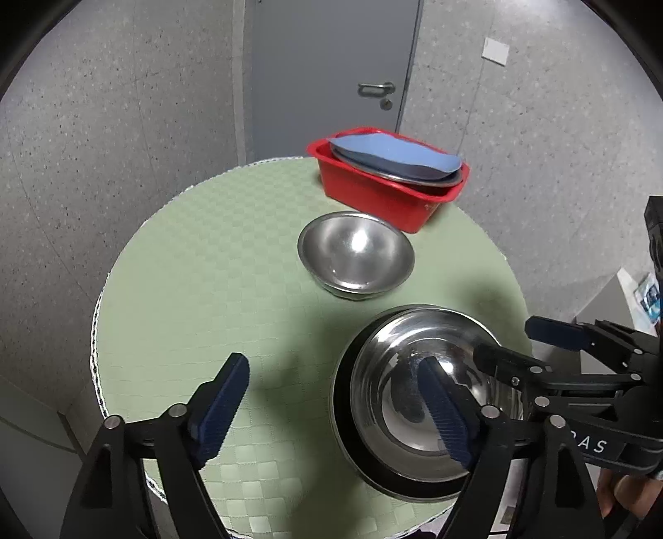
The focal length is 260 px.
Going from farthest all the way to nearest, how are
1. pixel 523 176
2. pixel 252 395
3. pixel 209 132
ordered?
pixel 209 132 > pixel 523 176 > pixel 252 395

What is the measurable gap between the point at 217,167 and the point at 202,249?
1.161m

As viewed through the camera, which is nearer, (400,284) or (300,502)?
(300,502)

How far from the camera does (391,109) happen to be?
0.831 m

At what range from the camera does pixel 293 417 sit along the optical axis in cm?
19.4

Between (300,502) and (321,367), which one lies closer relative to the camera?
(300,502)

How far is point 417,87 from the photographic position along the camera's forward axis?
707mm

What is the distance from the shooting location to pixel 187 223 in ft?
1.034

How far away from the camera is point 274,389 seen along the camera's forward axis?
20.6 centimetres

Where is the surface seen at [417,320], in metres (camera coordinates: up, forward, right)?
(-0.028, 0.213, 0.072)

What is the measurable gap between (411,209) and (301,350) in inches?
8.38

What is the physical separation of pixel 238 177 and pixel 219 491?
1.422ft

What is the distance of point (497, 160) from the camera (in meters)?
0.737

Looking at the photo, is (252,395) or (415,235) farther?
(415,235)

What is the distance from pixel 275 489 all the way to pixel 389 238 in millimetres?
298

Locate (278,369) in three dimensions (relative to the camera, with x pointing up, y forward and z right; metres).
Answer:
(-0.072, 0.217, -0.048)

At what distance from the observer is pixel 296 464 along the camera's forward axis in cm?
17.0

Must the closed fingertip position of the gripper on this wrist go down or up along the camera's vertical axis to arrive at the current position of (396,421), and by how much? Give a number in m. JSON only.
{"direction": "down", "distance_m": 0.075}

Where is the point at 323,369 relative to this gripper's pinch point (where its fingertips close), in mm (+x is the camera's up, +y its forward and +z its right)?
(-37, 90, -8)

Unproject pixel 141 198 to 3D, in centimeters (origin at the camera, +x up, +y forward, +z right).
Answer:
(35.4, 78.3, -76.0)

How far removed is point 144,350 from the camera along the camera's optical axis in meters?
0.209

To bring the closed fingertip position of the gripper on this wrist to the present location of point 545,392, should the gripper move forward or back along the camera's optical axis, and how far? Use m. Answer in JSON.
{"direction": "back", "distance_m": 0.049}

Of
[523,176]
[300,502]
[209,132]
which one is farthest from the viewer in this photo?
[209,132]

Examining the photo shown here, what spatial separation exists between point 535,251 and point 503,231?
0.604 ft

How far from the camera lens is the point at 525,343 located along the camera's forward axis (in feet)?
0.798

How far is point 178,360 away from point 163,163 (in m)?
1.015

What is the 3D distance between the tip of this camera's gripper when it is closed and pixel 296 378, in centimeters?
10.0
